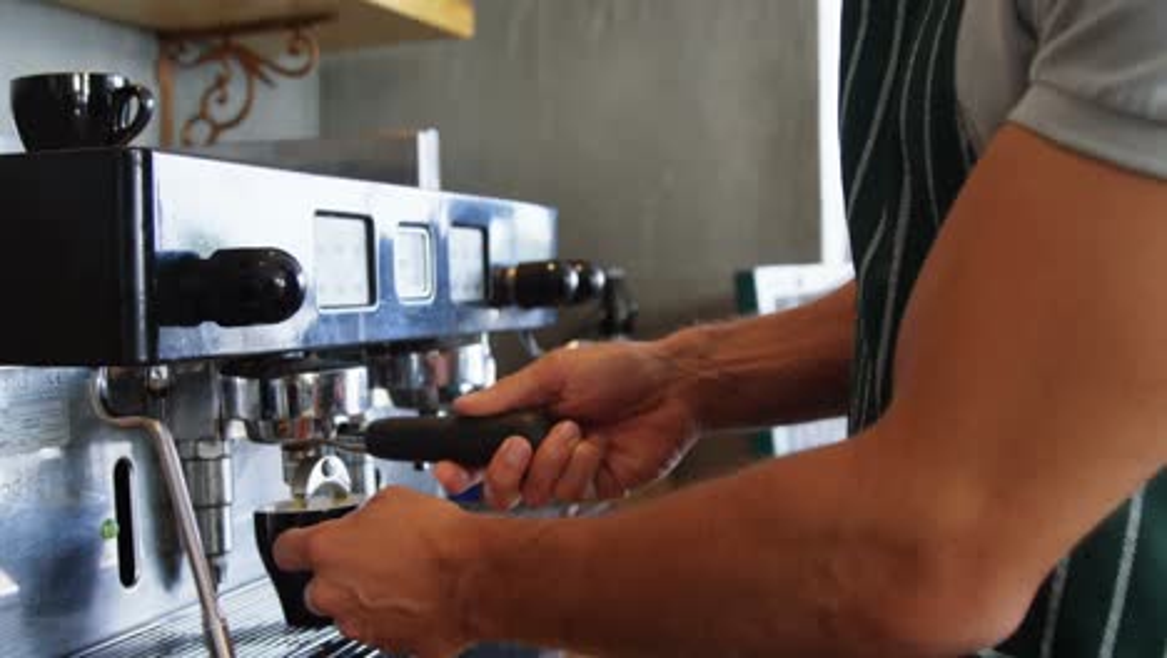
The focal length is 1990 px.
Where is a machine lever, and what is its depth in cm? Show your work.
Location: (452, 437)
Opposite edges: (365, 442), (549, 429)
Apparent size = √((549 - 365)² + (442 - 429)²) = 184 px
Actual size ≈ 12.1 cm
Distance = focal length × actual size / apparent size = 1990 × 12.1 / 184 = 130.9 cm
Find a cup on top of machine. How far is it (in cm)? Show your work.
Location: (78, 110)
Opposite edges: (13, 110), (153, 110)
Apparent size = 153 - 13 = 140 px
Actual size ≈ 8.8 cm
Distance = focal length × actual size / apparent size = 1990 × 8.8 / 140 = 125.1 cm
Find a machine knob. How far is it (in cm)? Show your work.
Location: (230, 287)
Opposite edges: (158, 292), (305, 282)
Apparent size = √((305 - 158)² + (292 - 282)²) = 147 px
Actual size ≈ 9.0 cm
Distance = focal length × actual size / apparent size = 1990 × 9.0 / 147 = 121.8 cm
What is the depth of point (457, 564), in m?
1.149
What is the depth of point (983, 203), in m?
1.012
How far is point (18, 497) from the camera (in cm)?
128.3
